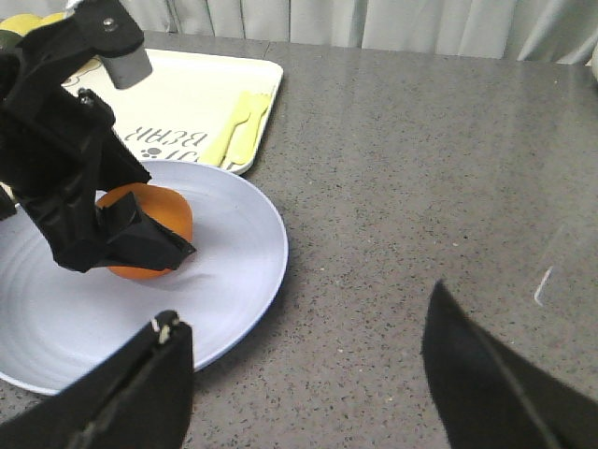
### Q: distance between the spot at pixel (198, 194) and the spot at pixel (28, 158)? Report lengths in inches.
It's about 7.4 in.

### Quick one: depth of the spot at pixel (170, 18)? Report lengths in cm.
The depth is 72.4 cm.

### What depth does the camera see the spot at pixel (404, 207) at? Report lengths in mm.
430 mm, roughly.

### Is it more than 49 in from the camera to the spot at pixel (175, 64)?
no

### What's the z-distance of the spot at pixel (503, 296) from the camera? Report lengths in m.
It's roughly 0.353 m from the lens.

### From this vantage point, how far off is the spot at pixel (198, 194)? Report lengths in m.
0.415 m from the camera.

